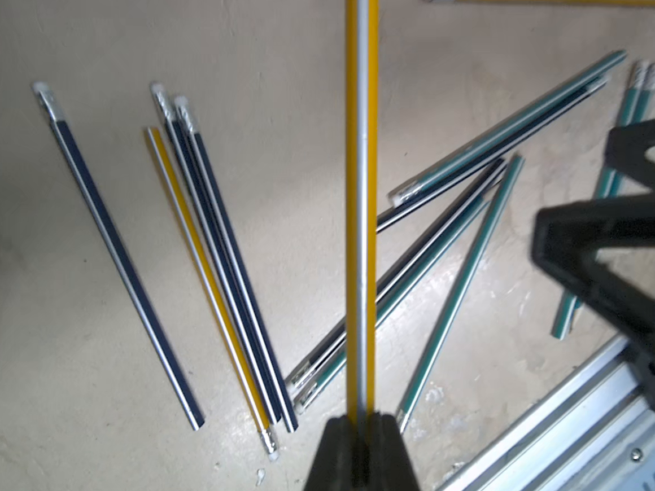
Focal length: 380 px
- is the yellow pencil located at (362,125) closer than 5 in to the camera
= Yes
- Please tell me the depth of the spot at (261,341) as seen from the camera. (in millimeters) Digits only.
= 222
